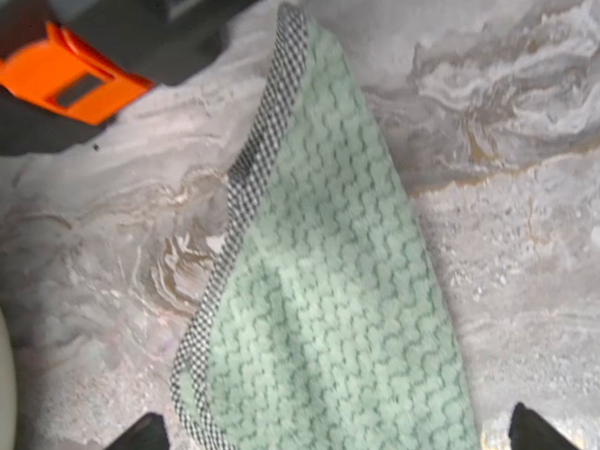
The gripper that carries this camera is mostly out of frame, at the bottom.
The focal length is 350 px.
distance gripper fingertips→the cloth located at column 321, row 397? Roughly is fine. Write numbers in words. Eight centimetres.
